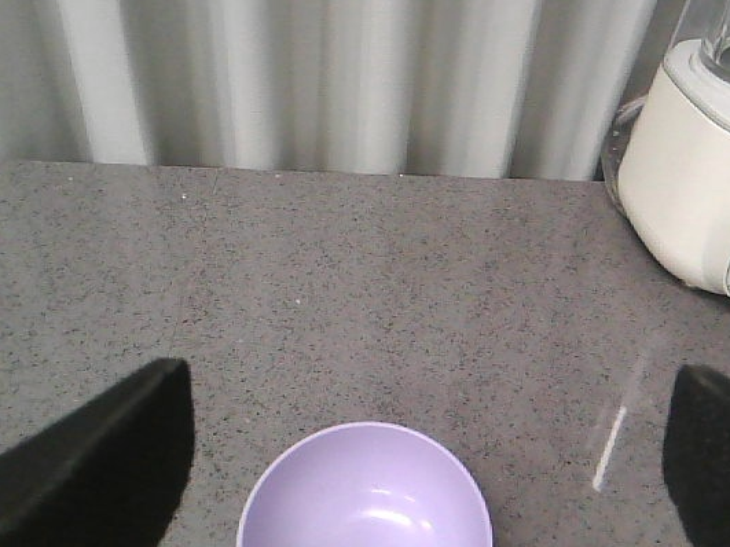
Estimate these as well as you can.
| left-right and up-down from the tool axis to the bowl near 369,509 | 38 mm left; 227 mm down |
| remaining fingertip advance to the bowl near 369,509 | 227 mm |
